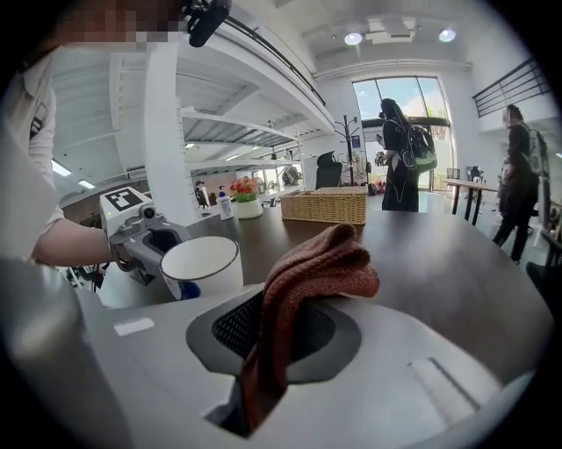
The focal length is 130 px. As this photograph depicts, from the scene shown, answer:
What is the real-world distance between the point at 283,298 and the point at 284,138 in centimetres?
242.3

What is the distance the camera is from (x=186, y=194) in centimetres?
79.2

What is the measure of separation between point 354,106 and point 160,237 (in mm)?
6464

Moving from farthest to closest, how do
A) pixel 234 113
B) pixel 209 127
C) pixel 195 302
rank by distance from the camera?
1. pixel 234 113
2. pixel 209 127
3. pixel 195 302

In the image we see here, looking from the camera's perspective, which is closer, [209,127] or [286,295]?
[286,295]

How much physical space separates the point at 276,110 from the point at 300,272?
161.05 inches

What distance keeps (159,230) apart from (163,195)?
74.8cm

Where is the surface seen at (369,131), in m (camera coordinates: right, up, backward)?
(3.486, 3.408, -4.013)

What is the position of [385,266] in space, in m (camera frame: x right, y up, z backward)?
(0.193, -0.086, -0.198)

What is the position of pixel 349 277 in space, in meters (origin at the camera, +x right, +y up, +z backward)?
(0.041, -0.034, -0.069)

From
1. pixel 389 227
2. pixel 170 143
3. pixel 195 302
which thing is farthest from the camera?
pixel 170 143

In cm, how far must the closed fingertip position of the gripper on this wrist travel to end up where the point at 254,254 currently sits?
21.7

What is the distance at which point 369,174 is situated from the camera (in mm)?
4532

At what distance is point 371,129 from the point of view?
3920mm

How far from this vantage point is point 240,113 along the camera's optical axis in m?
2.715

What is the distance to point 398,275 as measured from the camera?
0.552 feet

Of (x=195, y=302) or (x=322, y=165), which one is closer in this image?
(x=195, y=302)

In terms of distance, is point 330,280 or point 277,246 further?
point 277,246

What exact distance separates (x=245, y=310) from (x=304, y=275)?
0.043 meters

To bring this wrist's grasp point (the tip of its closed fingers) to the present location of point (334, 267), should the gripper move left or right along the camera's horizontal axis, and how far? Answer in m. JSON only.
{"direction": "right", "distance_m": 0.039}

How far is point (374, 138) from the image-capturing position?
4002 millimetres

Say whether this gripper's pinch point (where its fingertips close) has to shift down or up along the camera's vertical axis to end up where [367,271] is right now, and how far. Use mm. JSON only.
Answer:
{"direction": "up", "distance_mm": 20}

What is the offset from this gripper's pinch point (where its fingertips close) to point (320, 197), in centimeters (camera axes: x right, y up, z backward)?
(14.0, 12.4, -31.6)

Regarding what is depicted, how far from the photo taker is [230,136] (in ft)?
5.120

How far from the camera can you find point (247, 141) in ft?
6.377

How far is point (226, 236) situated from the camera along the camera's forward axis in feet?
1.470

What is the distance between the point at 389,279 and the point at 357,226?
0.729 ft
